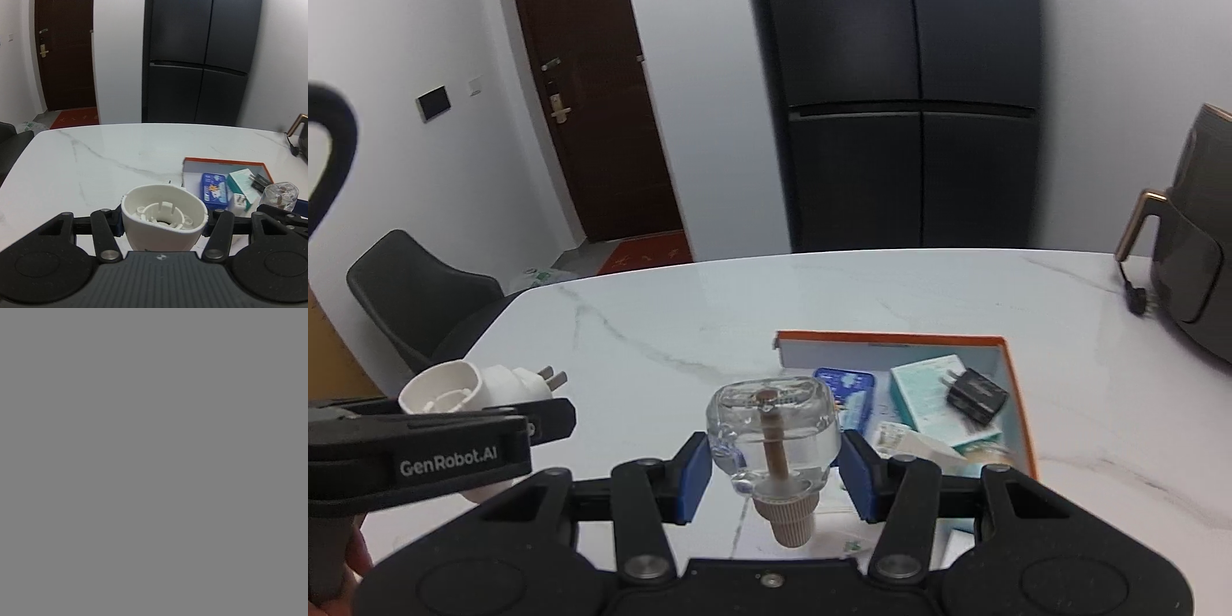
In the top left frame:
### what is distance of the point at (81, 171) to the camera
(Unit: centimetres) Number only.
44.0

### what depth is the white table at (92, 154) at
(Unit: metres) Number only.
0.493

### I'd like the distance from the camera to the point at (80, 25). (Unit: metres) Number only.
1.492

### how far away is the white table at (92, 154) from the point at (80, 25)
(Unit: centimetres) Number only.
189.8

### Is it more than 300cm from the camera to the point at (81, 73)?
No.

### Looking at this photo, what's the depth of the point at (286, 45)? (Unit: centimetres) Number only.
74.0

